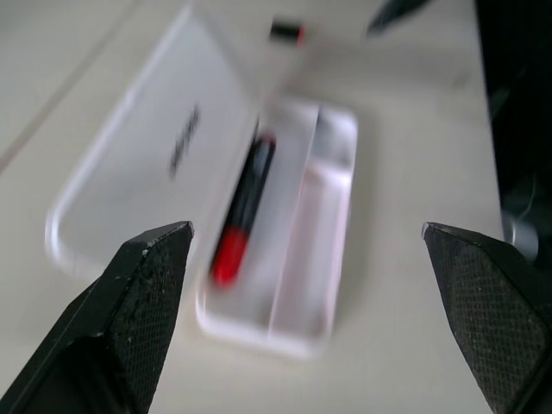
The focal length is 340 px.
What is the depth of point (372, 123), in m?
0.322
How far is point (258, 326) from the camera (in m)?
0.212
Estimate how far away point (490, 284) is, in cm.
7.0
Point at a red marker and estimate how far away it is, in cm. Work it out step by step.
Position in the image: (244, 206)
Opposite edges: (231, 207), (255, 214)
Size in pixels = √((255 - 231)² + (214 - 207)²) = 25 px
Physical size ≈ 1.8 cm
Distance from the camera = focal length · physical size / size in pixels = 340 · 1.8 / 25 = 24.5 cm
